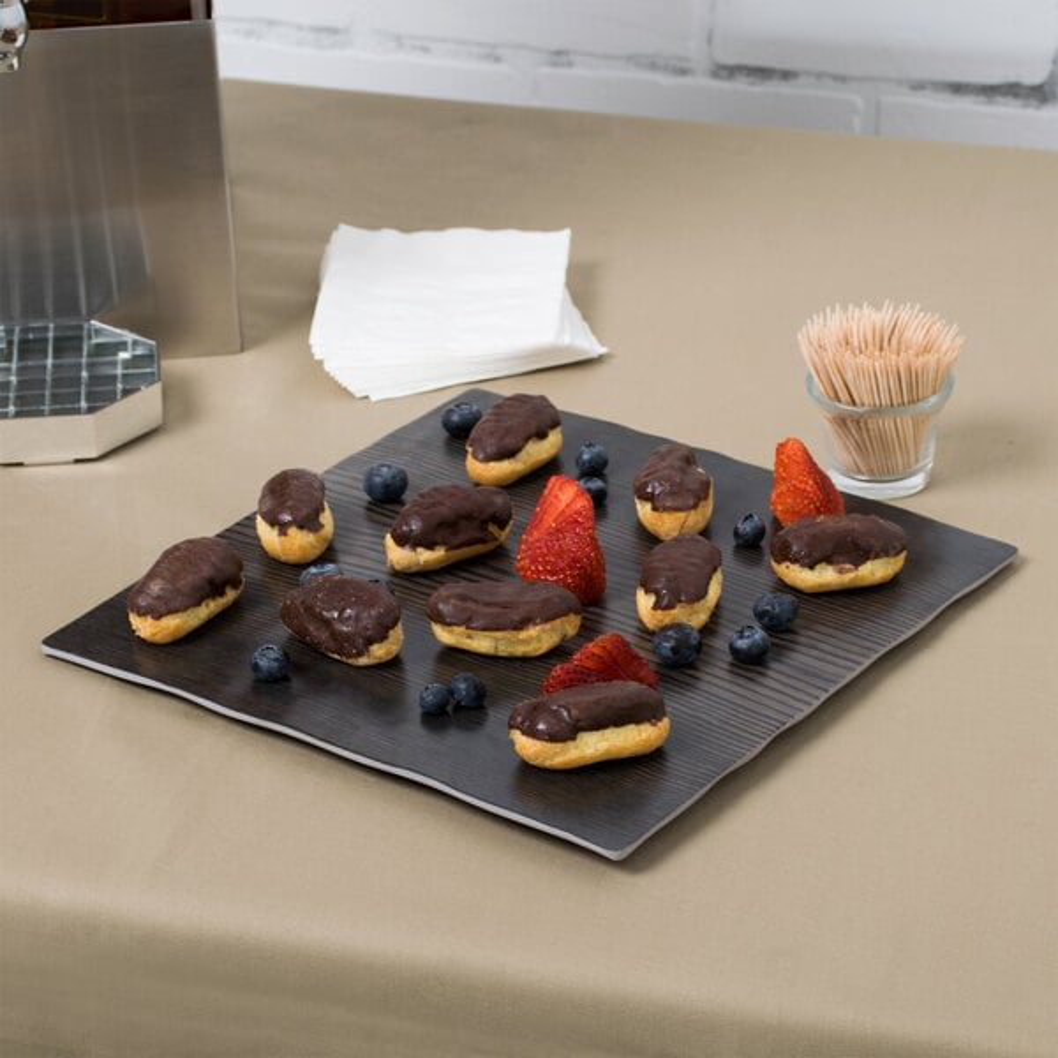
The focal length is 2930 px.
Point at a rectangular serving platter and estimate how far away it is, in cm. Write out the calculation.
Position in the image: (480, 736)
Edge pixels: (50, 651), (1016, 552)
Apparent size = √((1016 - 50)² + (651 - 552)²) = 971 px
Physical size ≈ 37.5 cm
Depth = focal length · physical size / apparent size = 2930 · 37.5 / 971 = 113.2 cm
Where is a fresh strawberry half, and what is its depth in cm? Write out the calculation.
Position in the image: (563, 542)
Edge pixels: (551, 478), (584, 603)
Apparent size = √((584 - 551)² + (603 - 478)²) = 129 px
Physical size ≈ 5.2 cm
Depth = focal length · physical size / apparent size = 2930 · 5.2 / 129 = 118.1 cm
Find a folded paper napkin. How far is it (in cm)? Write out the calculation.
Position in the image: (443, 309)
Edge pixels: (316, 312), (570, 302)
Apparent size = √((570 - 316)² + (312 - 302)²) = 254 px
Physical size ≈ 12.7 cm
Depth = focal length · physical size / apparent size = 2930 · 12.7 / 254 = 146.5 cm
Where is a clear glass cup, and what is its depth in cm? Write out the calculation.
Position in the image: (880, 443)
Edge pixels: (824, 443), (935, 443)
Apparent size = 935 - 824 = 111 px
Physical size ≈ 4.8 cm
Depth = focal length · physical size / apparent size = 2930 · 4.8 / 111 = 126.7 cm
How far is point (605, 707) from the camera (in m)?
1.066
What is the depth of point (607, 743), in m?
1.066
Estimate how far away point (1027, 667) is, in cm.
115.5
